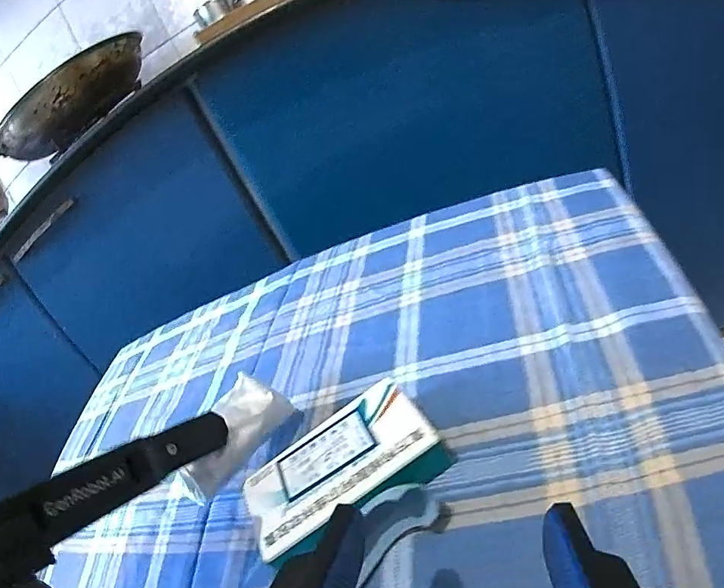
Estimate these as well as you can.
Prompt: Which one's further back, point (224,28) or point (226,568)?
Response: Point (224,28)

Prompt: Where along the depth axis is point (375,305), counting from the camera? (in cm)
Response: 31cm

Prompt: how far apart point (660,379) and point (375,305)
(in cm)
Response: 19cm

